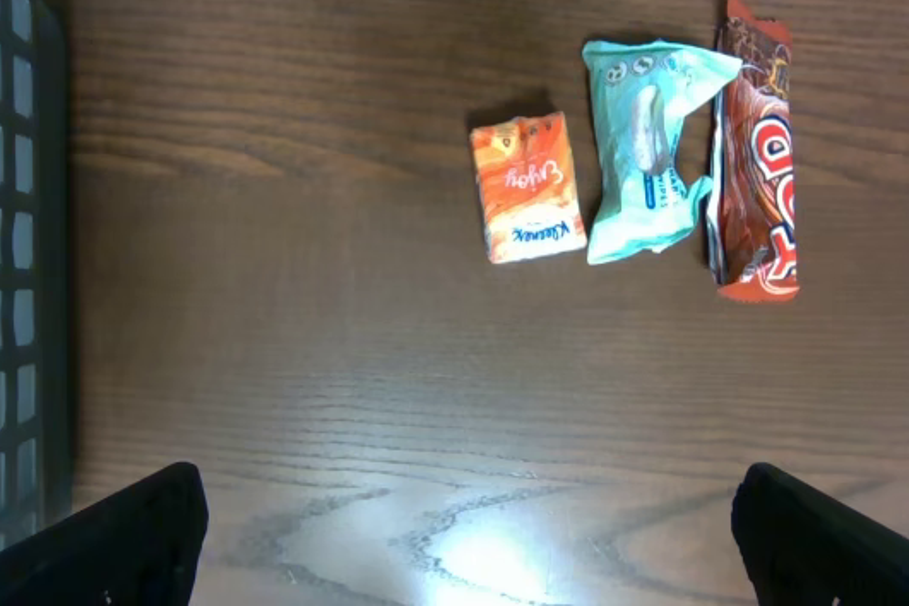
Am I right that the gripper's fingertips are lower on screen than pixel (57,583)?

no

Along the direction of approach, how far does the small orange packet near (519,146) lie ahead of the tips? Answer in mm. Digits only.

230

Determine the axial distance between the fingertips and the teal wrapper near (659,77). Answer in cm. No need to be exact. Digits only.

23

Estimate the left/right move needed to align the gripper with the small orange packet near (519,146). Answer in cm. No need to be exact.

right 3

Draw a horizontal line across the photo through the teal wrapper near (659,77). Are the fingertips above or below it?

below

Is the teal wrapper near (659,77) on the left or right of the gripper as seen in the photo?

right

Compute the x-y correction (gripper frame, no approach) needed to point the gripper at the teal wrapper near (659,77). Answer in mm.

right 98 and up 49

